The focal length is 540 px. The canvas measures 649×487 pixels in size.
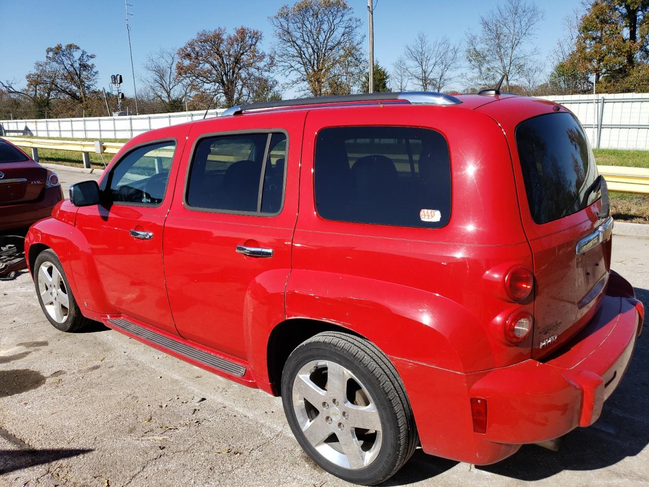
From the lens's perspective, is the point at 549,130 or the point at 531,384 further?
the point at 549,130

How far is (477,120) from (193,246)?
1.87 metres

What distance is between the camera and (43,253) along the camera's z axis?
194 inches

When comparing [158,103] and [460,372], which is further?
[158,103]

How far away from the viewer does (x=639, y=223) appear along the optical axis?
26.0 ft

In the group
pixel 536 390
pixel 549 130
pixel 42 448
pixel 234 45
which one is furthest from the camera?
pixel 234 45

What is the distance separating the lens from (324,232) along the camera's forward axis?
273 cm

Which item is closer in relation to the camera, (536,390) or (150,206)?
(536,390)

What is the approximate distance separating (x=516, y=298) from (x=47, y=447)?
2818 mm

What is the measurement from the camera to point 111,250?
409 centimetres

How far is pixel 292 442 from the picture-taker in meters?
3.19

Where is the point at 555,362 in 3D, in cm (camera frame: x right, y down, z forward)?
(106, 55, 248)

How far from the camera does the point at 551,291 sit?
8.00 feet

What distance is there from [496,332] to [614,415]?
5.39ft

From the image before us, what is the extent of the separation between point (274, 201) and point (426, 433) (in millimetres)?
1453

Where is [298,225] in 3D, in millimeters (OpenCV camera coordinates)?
(-138, -95, 2854)

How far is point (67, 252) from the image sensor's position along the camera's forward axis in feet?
14.8

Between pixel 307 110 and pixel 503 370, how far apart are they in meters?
1.71

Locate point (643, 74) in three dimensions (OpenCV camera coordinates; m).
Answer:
(15.08, -7.97, 25.47)

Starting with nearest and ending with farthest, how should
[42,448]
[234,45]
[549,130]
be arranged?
[549,130], [42,448], [234,45]

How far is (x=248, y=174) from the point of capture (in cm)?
326

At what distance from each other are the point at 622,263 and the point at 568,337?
172 inches

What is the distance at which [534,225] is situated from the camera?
7.84ft
